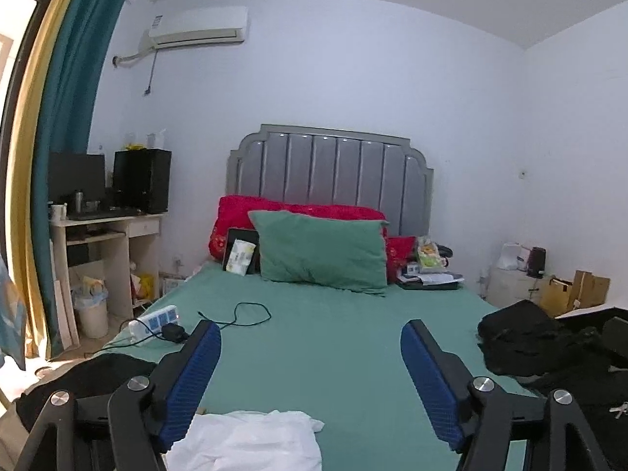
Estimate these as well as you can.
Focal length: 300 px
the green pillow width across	31.4 cm
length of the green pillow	61.9 cm
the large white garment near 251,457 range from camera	36.8 cm
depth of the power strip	76.7 cm
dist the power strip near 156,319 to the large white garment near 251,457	54.4 cm
